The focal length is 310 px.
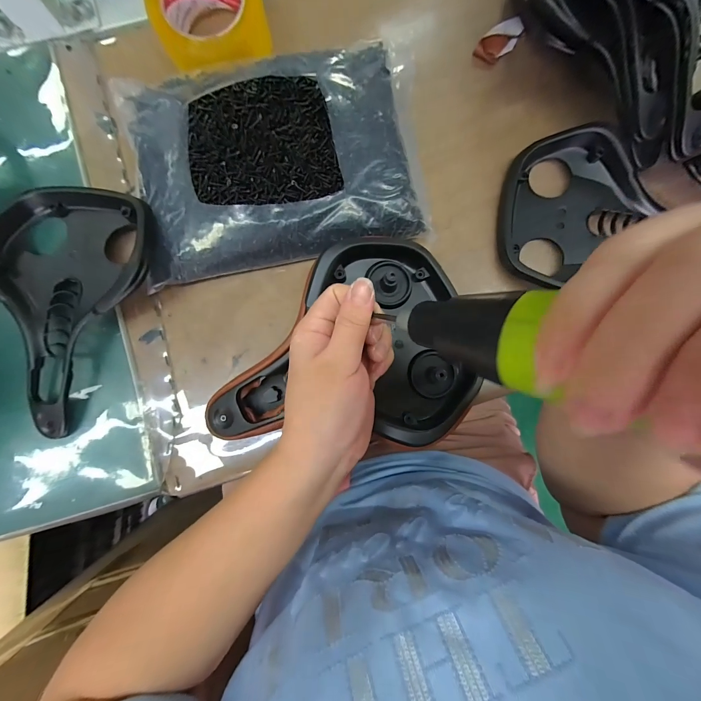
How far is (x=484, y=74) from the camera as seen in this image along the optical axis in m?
0.339

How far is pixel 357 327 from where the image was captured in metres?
0.191

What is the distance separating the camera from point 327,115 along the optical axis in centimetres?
28.7

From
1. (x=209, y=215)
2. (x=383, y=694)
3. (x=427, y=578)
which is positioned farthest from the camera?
(x=209, y=215)

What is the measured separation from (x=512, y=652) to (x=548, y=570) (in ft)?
0.127

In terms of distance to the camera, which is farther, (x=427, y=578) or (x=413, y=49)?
(x=413, y=49)

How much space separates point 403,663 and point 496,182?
401mm

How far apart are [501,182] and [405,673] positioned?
405 millimetres

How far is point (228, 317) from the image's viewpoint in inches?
12.86

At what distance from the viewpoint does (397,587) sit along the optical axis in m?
0.163

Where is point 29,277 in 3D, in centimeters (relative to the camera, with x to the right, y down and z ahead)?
(-32.0, -7.3, 30.9)

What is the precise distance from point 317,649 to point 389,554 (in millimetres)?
61

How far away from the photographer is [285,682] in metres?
0.145

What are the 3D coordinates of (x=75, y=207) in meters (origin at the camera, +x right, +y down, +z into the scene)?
(-0.288, -0.150, 0.325)

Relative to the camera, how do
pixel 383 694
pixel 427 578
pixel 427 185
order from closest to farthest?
1. pixel 383 694
2. pixel 427 578
3. pixel 427 185

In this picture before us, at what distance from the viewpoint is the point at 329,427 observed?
7.02 inches

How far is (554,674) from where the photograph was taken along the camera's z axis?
125 mm

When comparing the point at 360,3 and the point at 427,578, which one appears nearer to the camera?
the point at 427,578

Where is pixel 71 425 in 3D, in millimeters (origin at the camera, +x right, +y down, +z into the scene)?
(-276, 74, 307)

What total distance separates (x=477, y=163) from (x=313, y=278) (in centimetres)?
23.5

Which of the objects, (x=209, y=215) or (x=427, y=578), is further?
(x=209, y=215)

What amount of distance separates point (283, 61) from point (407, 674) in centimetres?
45.1

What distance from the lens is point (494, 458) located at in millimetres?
350
